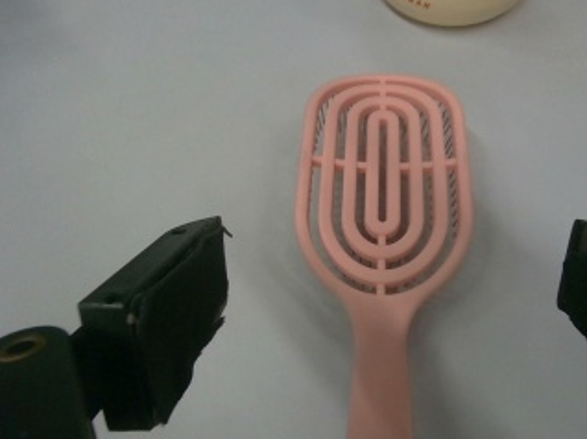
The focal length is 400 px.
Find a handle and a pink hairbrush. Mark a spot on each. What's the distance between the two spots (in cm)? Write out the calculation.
Handle: at (381, 406), depth ≈ 14.3 cm
Pink hairbrush: at (383, 201), depth ≈ 17.0 cm
Difference across the image ≈ 7.4 cm
Depth difference = 17.0 − 14.3 = 2.7 cm
Total distance = √(difference across the image² + depth difference²) = √(7.4² + 2.7²) = 7.9 cm
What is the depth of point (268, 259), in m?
0.192
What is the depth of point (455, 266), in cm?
15.6
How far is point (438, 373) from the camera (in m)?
0.169
